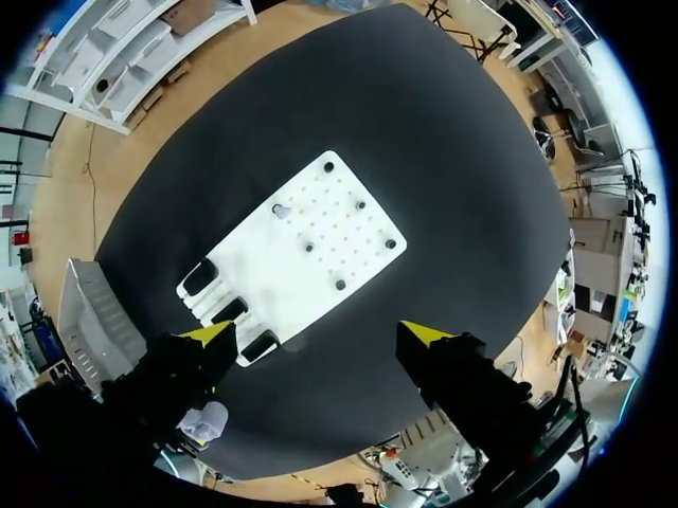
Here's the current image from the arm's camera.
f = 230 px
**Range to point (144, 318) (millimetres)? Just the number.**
289

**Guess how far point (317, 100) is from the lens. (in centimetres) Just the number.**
26.1

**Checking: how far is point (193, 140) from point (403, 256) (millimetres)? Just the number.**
344

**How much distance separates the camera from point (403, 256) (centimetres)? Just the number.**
28.4

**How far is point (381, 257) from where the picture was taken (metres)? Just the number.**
0.275

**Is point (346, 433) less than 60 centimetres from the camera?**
Yes.

